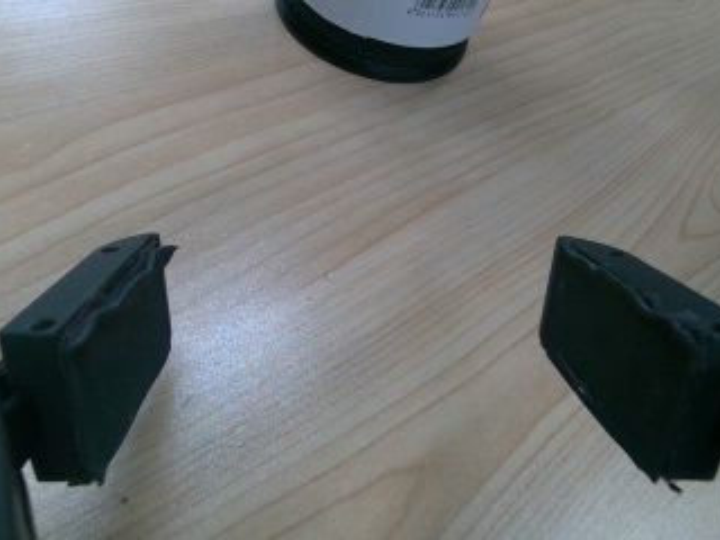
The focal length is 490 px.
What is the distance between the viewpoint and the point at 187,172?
14.3 centimetres

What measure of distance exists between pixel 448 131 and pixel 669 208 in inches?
3.59

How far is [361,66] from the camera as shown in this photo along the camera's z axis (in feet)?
0.601

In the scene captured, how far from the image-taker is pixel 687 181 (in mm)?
208

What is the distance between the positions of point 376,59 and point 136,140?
92 mm

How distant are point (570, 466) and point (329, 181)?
106mm

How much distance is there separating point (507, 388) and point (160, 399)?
91 mm

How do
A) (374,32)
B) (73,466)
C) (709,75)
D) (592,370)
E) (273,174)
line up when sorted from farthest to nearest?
1. (709,75)
2. (374,32)
3. (273,174)
4. (592,370)
5. (73,466)

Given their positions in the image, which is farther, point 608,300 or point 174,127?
point 174,127

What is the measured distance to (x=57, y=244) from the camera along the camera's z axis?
0.121 meters

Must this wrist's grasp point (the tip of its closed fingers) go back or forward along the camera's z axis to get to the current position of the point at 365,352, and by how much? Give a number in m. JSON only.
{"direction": "forward", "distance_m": 0.019}

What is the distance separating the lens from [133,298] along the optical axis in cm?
8.0

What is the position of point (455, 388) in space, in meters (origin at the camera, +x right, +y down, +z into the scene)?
(0.025, 0.032, 0.133)

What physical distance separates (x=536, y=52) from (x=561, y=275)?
170 millimetres

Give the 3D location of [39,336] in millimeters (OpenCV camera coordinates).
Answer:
(-42, 9, 60)

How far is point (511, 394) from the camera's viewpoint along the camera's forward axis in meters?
0.136

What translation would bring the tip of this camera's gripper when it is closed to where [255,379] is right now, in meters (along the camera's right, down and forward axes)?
(-0.028, 0.025, 0.007)

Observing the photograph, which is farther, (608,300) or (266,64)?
(266,64)

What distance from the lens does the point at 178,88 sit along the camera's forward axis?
158mm

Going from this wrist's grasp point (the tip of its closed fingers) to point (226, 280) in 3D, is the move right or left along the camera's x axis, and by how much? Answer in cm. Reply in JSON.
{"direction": "left", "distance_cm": 3.8}

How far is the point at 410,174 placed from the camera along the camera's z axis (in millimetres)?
168

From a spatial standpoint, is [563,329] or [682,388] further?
[563,329]

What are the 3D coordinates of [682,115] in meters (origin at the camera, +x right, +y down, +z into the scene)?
(0.148, -0.071, 0.234)

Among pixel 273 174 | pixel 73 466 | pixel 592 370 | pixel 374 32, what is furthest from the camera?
pixel 374 32

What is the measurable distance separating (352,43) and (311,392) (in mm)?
128

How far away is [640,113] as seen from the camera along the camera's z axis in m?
0.225

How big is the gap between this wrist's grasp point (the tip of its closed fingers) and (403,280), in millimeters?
35
